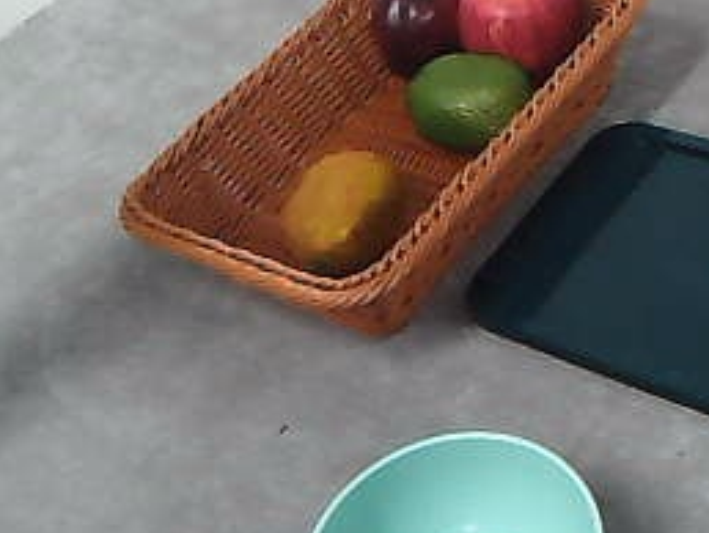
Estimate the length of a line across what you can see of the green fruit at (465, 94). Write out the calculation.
True size ~ 6.0 cm
Edges: (426, 139), (499, 57)
Apparent size = sqrt((499 - 426)**2 + (139 - 57)**2) = 110 px
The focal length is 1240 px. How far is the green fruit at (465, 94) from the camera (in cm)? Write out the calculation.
Distance = focal length * true size / apparent size = 1240 * 6.0 / 110 = 67.6 cm
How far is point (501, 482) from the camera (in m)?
0.509
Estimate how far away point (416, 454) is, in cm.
51.0
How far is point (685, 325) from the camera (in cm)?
59.2
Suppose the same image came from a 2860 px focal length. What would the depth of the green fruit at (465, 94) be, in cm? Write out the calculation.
Distance = focal length * true size / apparent size = 2860 * 6.0 / 110 = 156.0 cm
